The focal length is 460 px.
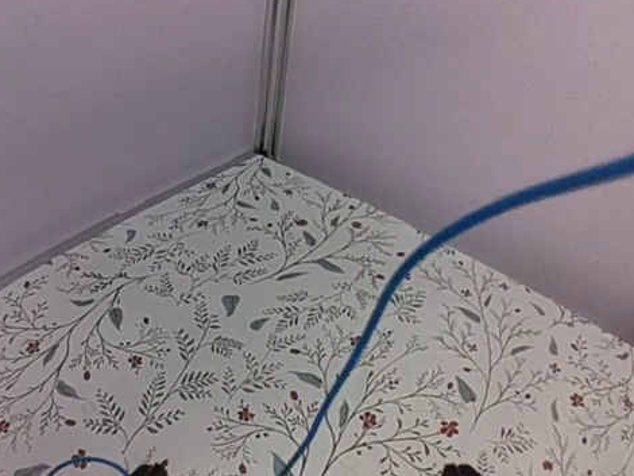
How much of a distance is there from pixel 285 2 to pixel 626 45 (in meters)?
0.475

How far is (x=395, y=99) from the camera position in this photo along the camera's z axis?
2.052 feet

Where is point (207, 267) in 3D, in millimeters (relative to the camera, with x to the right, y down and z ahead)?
(-123, 33, 502)

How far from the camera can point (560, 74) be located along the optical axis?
1.577 feet

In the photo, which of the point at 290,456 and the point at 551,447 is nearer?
the point at 290,456

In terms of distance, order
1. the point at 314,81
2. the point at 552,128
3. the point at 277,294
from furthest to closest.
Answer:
the point at 314,81
the point at 552,128
the point at 277,294

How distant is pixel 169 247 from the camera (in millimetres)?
519

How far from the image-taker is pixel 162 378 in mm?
378

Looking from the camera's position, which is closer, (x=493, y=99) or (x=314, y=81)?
(x=493, y=99)

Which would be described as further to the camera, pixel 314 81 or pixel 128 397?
pixel 314 81

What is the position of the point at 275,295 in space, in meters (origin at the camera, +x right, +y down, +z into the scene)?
(-0.043, 0.061, 0.482)

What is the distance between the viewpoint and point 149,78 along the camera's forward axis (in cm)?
52.5

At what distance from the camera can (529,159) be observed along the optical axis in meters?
0.552

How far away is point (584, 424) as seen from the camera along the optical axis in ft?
1.282

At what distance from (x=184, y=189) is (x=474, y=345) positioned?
0.439 metres

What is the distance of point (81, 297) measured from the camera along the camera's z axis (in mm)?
435

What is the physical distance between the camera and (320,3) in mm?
617

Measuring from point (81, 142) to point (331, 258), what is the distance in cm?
32.9

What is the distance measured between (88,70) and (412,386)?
0.475 metres

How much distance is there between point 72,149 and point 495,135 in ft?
1.722

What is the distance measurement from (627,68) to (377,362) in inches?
17.33

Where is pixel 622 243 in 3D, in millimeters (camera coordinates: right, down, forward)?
(402, 3, 515)

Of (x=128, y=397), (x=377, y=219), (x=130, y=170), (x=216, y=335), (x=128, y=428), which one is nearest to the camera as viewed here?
(x=128, y=428)
